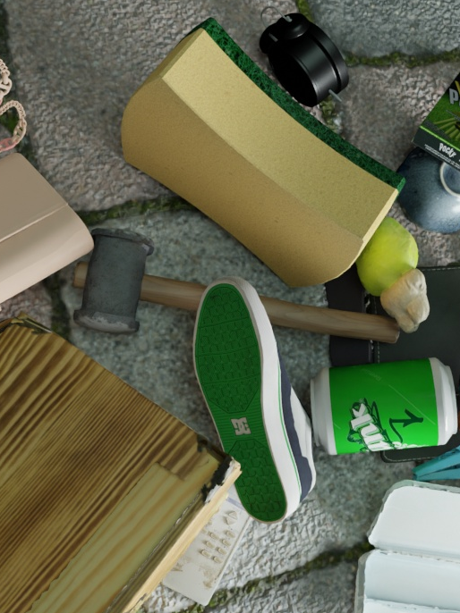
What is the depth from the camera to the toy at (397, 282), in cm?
83.4
